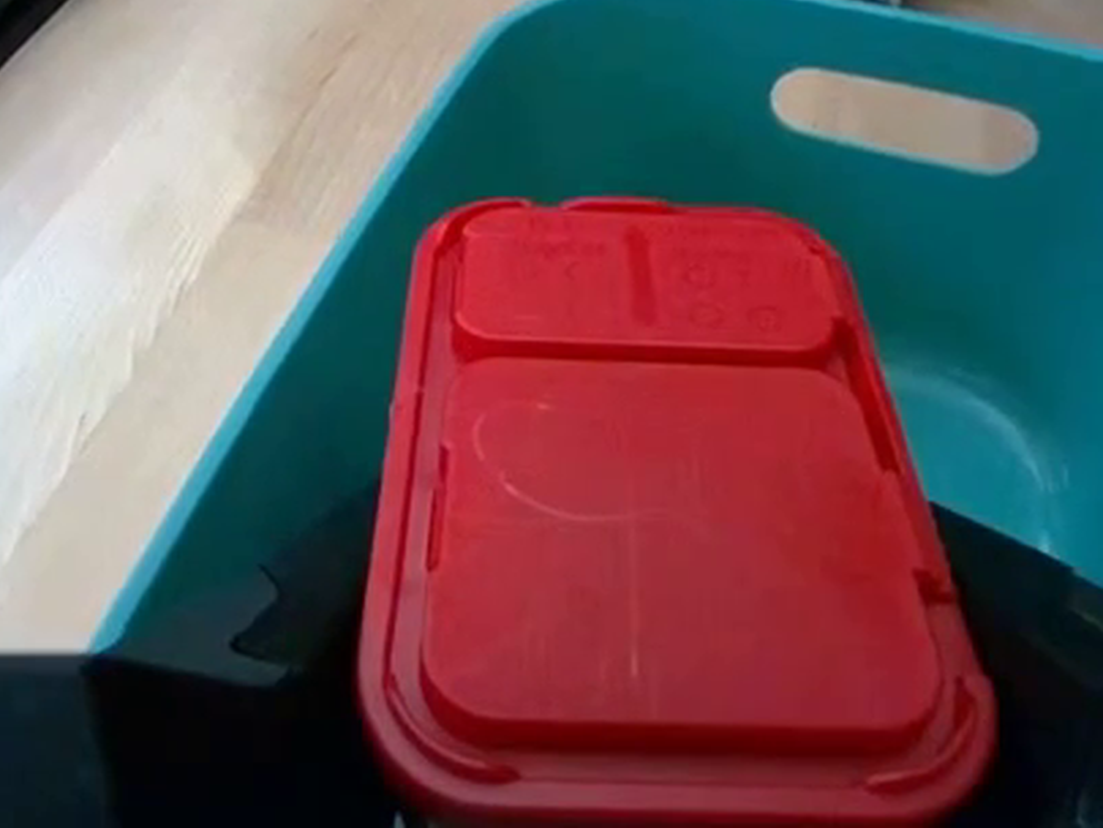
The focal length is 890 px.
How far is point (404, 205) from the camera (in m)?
0.133
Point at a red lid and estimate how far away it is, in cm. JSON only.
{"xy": [668, 641], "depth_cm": 6.5}
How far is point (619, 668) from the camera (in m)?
0.063
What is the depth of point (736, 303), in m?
0.088
